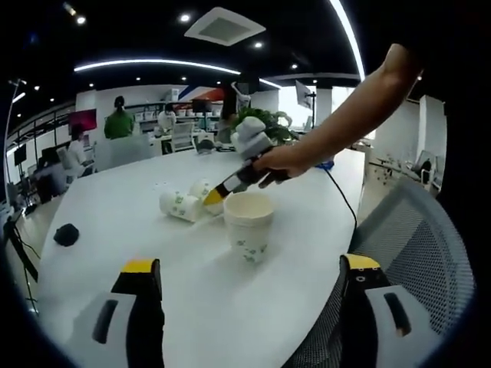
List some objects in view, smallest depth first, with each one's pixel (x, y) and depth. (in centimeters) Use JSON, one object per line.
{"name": "white paper cup", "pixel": [253, 239], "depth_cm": 21.0}
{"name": "white paper cup", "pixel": [175, 203], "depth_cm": 32.7}
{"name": "white paper cup", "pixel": [200, 189], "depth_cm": 38.1}
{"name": "green potted plant", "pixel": [279, 135], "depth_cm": 84.9}
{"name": "white office chair", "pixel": [140, 142], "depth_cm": 92.6}
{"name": "computer monitor", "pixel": [303, 93], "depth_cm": 196.0}
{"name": "white office chair", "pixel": [182, 139], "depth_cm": 280.8}
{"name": "computer monitor", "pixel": [198, 106], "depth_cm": 362.9}

